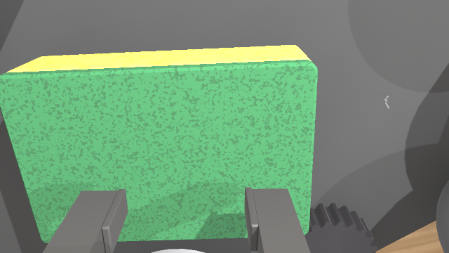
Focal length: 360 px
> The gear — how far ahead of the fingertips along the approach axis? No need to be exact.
3 cm
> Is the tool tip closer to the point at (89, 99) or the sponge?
the sponge
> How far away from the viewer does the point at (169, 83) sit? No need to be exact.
12 cm
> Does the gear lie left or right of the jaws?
right
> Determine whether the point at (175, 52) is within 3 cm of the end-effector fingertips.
no
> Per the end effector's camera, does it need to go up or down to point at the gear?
down
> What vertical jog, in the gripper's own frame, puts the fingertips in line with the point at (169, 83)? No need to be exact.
up 4 cm
